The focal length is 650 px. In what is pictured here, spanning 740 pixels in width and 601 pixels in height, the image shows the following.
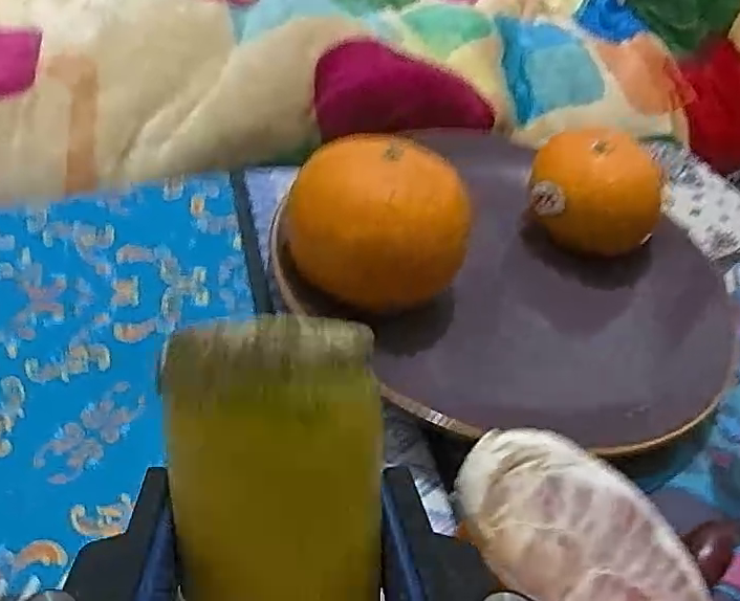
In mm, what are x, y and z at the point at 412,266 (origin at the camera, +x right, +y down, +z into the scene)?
(14, -11, 215)

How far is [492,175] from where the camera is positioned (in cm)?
31.4

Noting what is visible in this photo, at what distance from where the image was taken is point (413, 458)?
0.20 metres

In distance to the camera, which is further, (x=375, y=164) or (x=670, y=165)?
(x=670, y=165)

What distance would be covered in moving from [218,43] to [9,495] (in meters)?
0.42

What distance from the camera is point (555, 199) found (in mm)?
268

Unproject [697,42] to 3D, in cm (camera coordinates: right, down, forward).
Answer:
(39.7, -30.4, 65.1)

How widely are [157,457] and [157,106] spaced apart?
0.34 metres

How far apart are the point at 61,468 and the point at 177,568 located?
0.10m

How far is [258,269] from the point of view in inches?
10.25

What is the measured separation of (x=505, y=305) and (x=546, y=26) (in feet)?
1.64

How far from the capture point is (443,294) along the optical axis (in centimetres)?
25.4

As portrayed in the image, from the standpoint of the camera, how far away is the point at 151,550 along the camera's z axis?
0.09 m

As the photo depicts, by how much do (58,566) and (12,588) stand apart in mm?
15

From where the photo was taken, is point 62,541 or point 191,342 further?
point 62,541

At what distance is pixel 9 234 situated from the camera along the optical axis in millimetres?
251

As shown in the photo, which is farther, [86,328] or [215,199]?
[215,199]

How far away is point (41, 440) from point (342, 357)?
138 mm

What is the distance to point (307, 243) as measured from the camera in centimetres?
21.5

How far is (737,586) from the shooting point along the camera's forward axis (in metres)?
0.18

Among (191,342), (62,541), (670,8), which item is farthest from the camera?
(670,8)

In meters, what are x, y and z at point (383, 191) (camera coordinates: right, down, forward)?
(0.005, -0.036, 0.210)

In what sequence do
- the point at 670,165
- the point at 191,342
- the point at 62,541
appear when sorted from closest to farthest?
1. the point at 191,342
2. the point at 62,541
3. the point at 670,165
